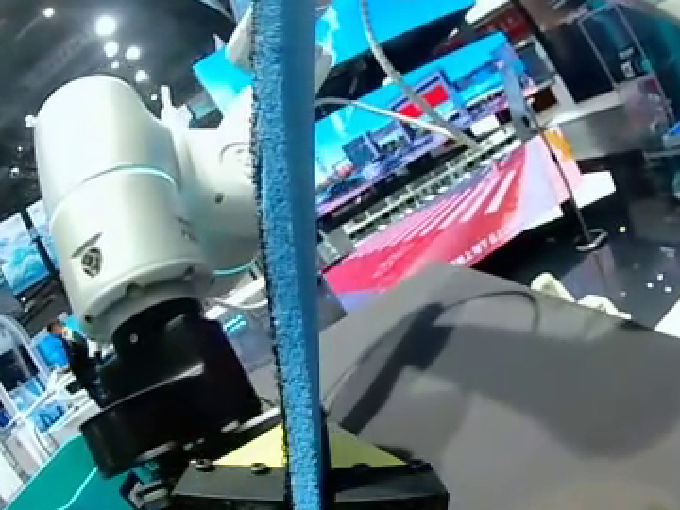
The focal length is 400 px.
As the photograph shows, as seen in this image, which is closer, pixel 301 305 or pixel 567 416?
pixel 301 305

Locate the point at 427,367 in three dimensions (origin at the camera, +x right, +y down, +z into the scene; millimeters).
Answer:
(116, 147, 504)

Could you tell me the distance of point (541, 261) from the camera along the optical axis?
89.95 inches

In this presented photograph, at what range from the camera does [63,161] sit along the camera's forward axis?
20.7 cm

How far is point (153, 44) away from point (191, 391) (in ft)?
19.376

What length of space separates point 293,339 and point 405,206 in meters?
2.368

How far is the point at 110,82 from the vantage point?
0.797 ft

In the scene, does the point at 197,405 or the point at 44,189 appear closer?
the point at 197,405

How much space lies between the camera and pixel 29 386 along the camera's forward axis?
4212 millimetres

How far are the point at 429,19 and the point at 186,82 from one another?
491.2 centimetres

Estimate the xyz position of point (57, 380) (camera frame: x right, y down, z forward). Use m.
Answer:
(-3.910, 1.681, 4.331)

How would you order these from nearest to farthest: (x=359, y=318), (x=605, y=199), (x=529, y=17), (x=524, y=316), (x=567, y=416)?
(x=567, y=416)
(x=524, y=316)
(x=359, y=318)
(x=605, y=199)
(x=529, y=17)

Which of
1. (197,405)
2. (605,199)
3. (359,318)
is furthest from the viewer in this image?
(605,199)

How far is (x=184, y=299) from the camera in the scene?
0.219m

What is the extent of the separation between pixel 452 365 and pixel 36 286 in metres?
7.302

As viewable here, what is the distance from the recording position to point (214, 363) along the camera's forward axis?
0.197 metres

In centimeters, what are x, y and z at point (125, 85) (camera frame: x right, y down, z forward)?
(-16.2, -13.2, 25.5)

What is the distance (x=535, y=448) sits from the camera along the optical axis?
0.894 ft

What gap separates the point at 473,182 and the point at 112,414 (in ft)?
7.946

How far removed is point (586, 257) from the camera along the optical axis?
1957 millimetres

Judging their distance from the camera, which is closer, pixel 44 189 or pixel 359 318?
pixel 44 189

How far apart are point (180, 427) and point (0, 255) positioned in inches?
297.20

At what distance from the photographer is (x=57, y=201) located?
7.97 inches
